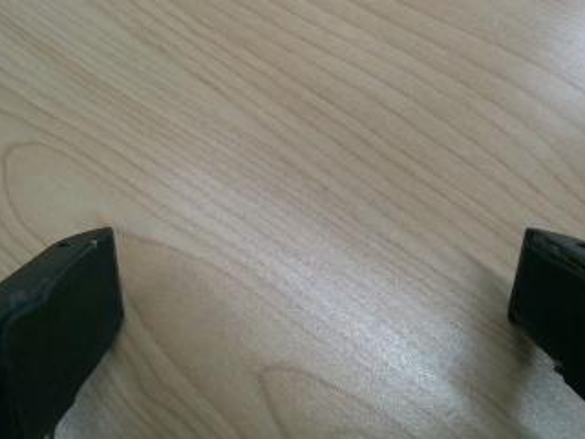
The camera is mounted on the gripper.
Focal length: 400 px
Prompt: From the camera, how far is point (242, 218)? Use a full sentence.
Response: Measured from the camera, point (242, 218) is 107 mm away.

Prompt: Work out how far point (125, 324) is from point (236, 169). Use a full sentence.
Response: A string stretched from point (125, 324) to point (236, 169) would measure 51 mm.

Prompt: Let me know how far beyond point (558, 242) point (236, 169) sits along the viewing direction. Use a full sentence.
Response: Point (236, 169) is more remote from the camera than point (558, 242) by 38 mm.

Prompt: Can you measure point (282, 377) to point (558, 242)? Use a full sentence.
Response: The distance separating point (282, 377) and point (558, 242) is roughly 63 mm.

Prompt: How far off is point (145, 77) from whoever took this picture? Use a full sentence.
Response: Looking through the camera, point (145, 77) is about 128 mm away.

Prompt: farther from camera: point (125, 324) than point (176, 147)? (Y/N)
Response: N

